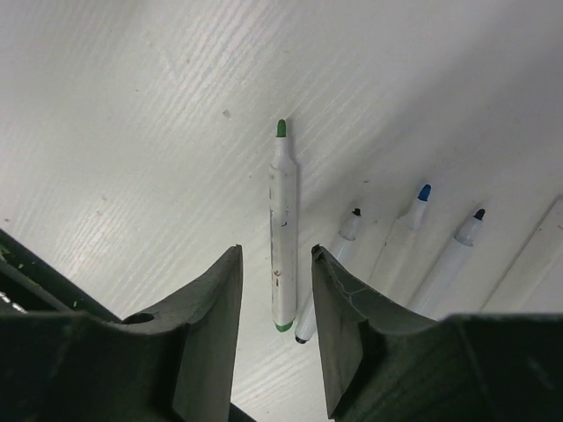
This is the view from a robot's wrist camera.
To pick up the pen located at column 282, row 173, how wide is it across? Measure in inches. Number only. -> 0.5
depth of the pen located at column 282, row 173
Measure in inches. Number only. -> 6.2
